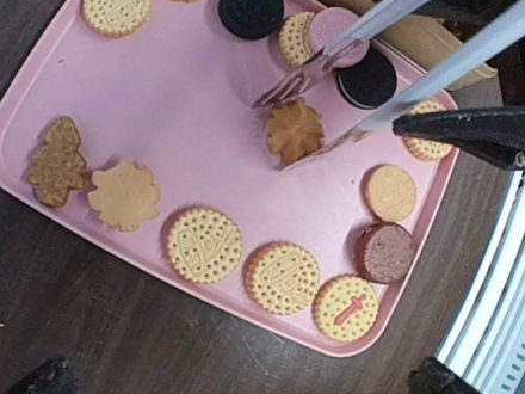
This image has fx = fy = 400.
Tell the distance of the fingers tips to the pink tray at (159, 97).
A: 4 in
B: 8 in
Answer:
B
Hey, is the pink cookie at (331, 22) within 6.7 in of your fingertips right now?
A: Yes
B: No
Answer:
B
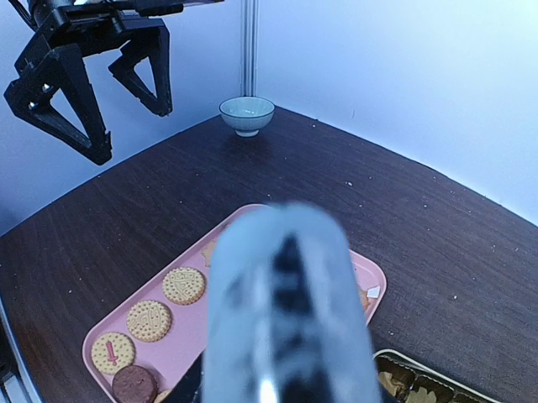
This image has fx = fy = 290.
Tell the distance of the fingers tips to the pink tray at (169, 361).
A: 8 in
B: 12 in
Answer:
A
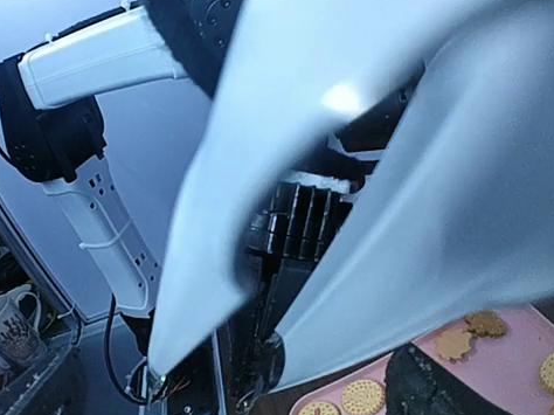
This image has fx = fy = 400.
Tell the distance of the fingers tips to the pink tray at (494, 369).
A: 6 in
B: 10 in
C: 4 in
D: 15 in
Answer:
D
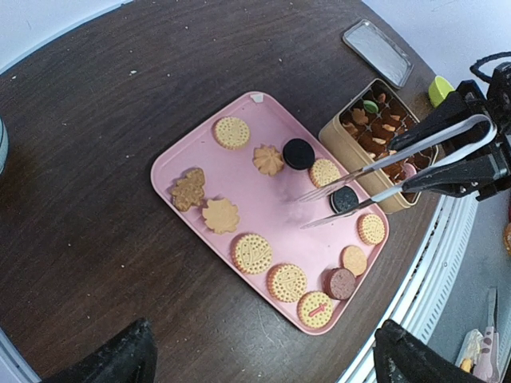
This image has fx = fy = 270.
Tell the distance of the fingers tips to the pink tray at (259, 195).
A: 6 in
B: 10 in
Answer:
B
